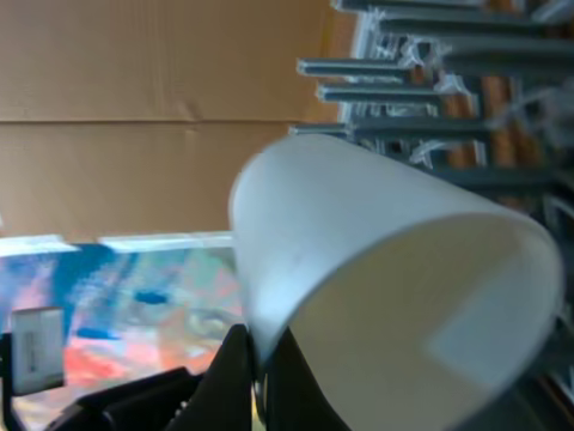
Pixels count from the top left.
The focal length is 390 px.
1. Distance from the surface at (138,226) to the surface at (104,198) in cm? Round it.
7 cm
2. Tell me how far into the scene the surface at (138,226) sits, measured from the camera. Answer in cm. Round it.
63 cm
3. The surface at (47,92) — depth in cm? Round it.
47 cm
4. Compare the surface at (104,198) with the surface at (129,321): which one is closer to the camera?
The surface at (104,198)
